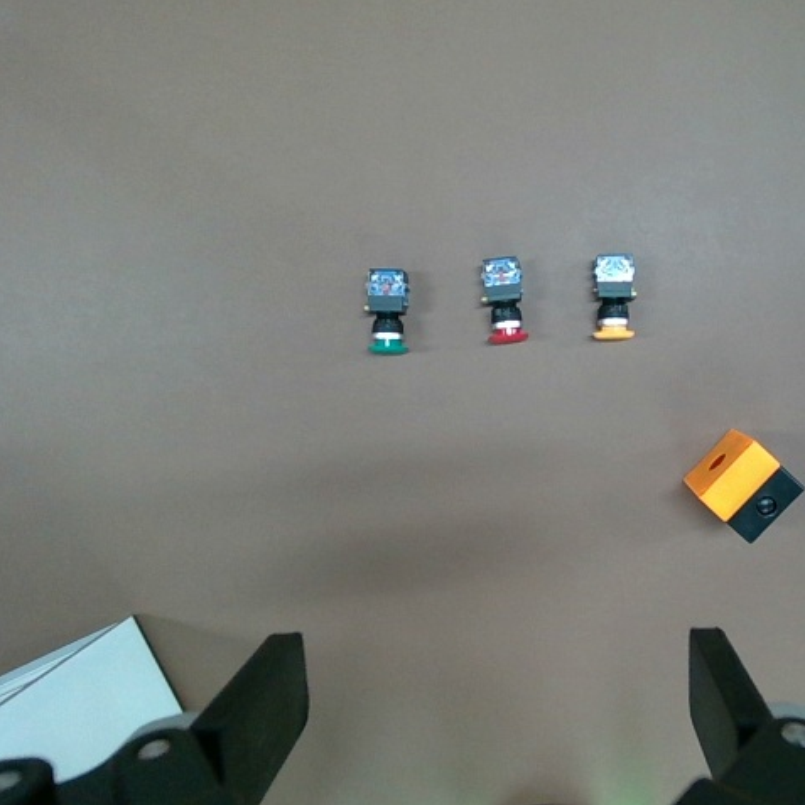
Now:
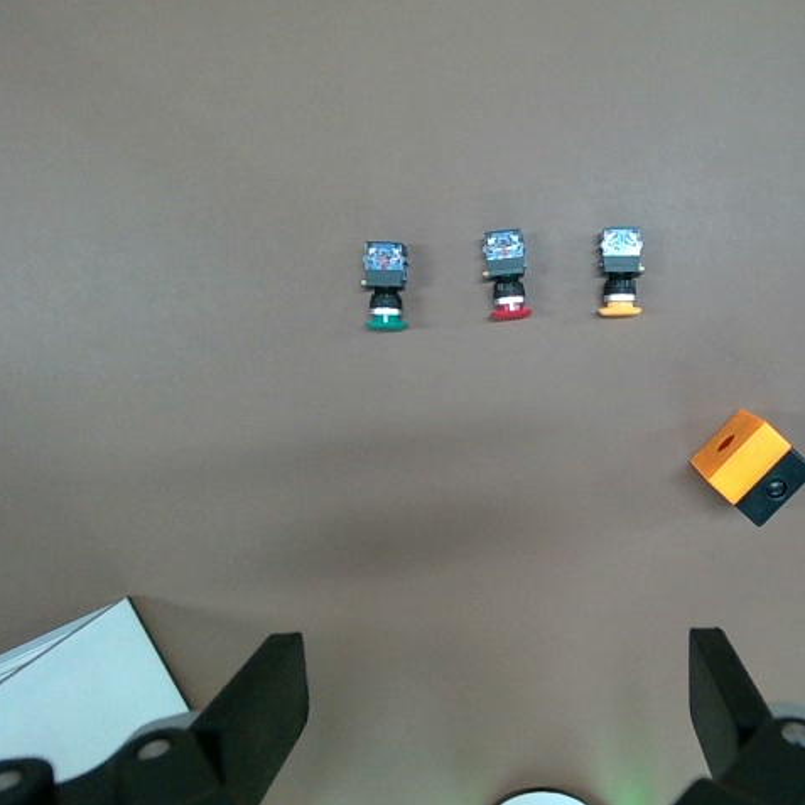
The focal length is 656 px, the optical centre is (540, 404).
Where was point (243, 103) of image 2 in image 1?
[253, 138]
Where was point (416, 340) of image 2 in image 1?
[416, 363]
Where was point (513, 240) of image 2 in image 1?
[510, 267]
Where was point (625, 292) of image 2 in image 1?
[618, 316]
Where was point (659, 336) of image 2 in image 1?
[651, 359]
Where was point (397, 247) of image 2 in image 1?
[398, 274]
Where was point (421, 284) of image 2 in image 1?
[421, 309]
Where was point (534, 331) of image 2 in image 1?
[530, 354]
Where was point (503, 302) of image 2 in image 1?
[501, 327]
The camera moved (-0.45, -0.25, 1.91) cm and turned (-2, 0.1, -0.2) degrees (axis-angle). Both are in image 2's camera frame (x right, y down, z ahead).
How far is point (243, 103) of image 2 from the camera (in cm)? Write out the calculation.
Match in image 1: (253, 138)
Lens distortion: small
With the camera's turn undone = (253, 138) rotated by (2, -0.1, 0.2) degrees = (248, 110)
Shift in y = 110 - 103 = 7 px, too small to triangulate
Estimated depth ≈ 58.9 cm
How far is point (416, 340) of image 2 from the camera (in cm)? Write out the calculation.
Match in image 1: (416, 363)
Lens distortion: small
With the camera's turn undone = (416, 363) rotated by (2, -0.1, 0.2) degrees = (415, 339)
Shift in x = 415 - 416 = -1 px, too small to triangulate
Estimated depth ≈ 62.3 cm
